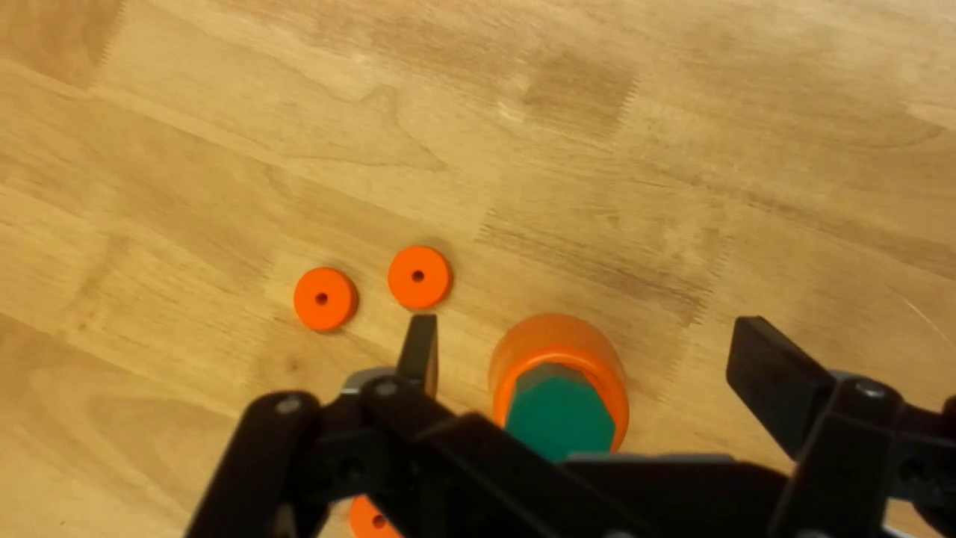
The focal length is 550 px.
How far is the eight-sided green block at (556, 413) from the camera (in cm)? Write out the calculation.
Physical span ≈ 3.9 cm
Endpoints: (512, 401), (614, 429)
Span in pixels = √((614 − 512)² + (429 − 401)²) = 106 px
Depth = focal length × physical span / span in pixels = 550 × 3.9 / 106 = 20.2 cm
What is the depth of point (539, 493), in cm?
7.8
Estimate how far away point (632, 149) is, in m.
0.315
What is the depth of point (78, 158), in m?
0.351
